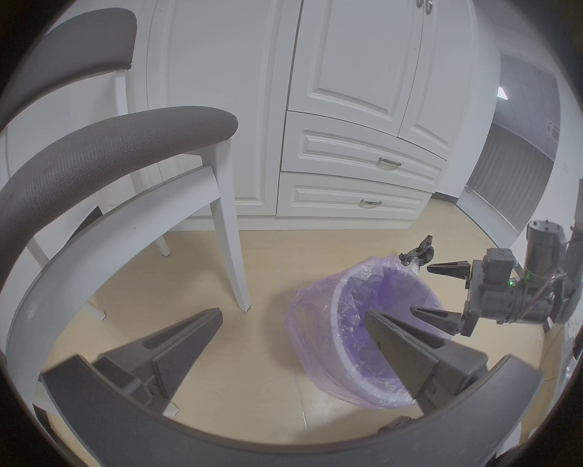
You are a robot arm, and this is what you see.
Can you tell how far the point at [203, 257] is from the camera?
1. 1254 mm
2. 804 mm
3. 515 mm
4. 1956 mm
3. 515 mm
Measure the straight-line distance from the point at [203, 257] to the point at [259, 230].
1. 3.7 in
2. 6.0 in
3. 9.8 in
3. 9.8 in
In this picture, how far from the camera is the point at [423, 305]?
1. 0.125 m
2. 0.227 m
2. 0.227 m
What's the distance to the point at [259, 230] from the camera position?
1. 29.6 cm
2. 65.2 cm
2. 65.2 cm
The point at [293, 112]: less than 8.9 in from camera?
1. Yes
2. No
2. No
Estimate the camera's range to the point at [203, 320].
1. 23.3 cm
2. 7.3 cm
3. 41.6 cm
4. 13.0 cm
2. 7.3 cm
